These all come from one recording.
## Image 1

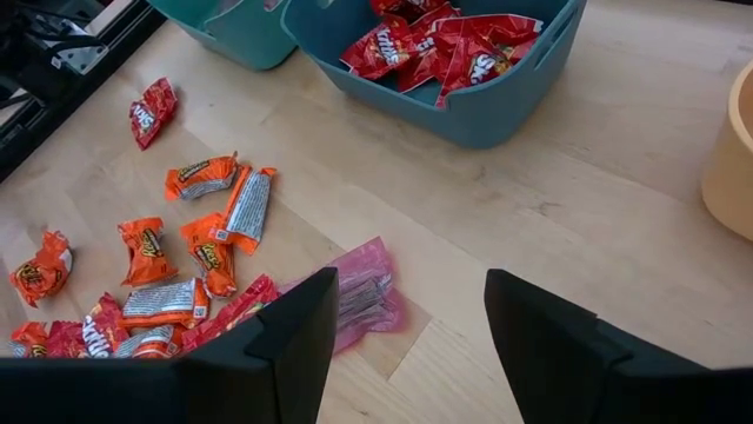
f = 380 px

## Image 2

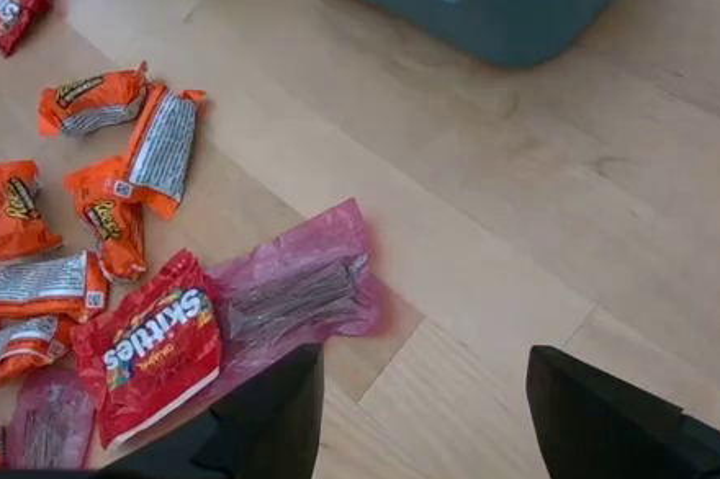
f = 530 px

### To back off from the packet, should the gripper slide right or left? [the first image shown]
right

